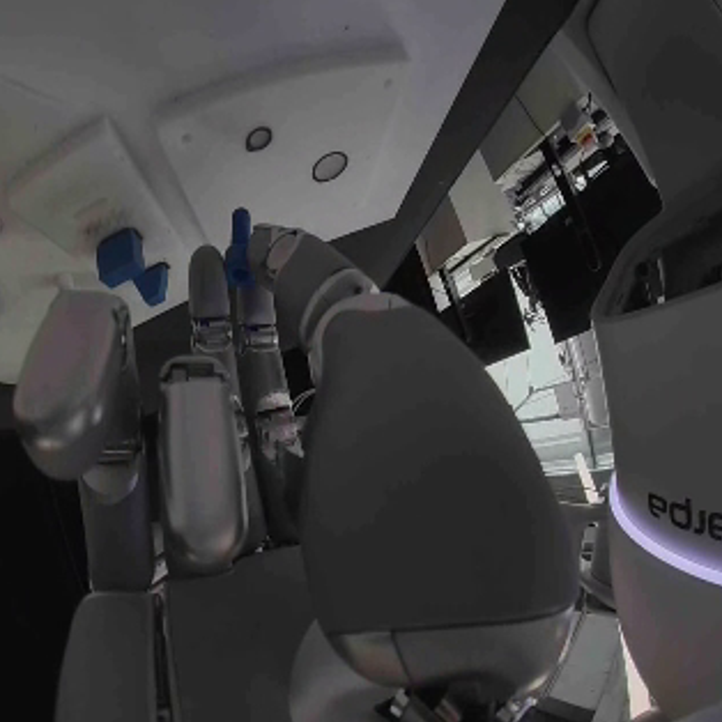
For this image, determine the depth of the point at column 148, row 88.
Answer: 0.075 metres
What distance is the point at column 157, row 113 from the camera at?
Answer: 0.085 metres
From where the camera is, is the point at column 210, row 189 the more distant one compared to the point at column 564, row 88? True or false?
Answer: false
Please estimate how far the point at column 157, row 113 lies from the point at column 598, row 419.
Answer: 3.915 metres
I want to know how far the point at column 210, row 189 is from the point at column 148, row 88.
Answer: 0.057 metres
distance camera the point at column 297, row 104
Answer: 0.112 metres
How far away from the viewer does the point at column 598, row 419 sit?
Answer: 2.862 metres
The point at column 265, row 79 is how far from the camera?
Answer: 0.095 metres
